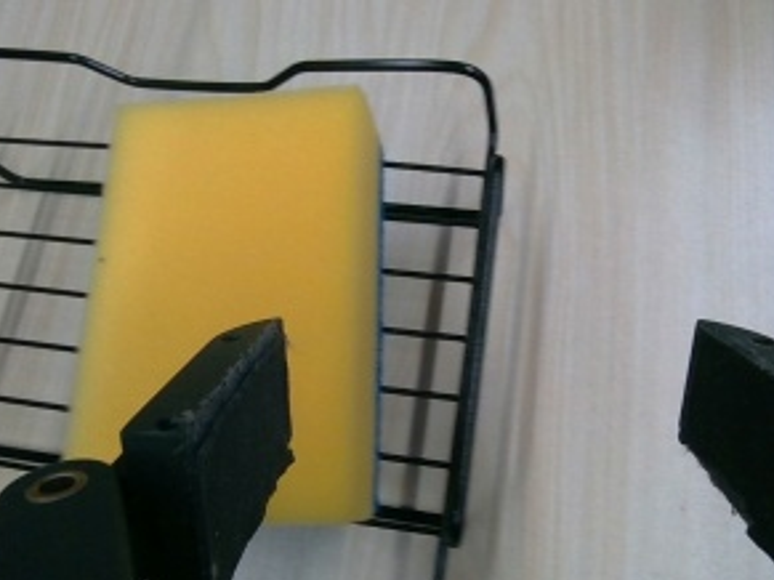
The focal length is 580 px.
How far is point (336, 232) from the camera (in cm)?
14.4
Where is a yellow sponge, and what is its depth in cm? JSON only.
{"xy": [243, 232], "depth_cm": 14.6}
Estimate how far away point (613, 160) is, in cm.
21.2
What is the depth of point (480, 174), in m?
0.205
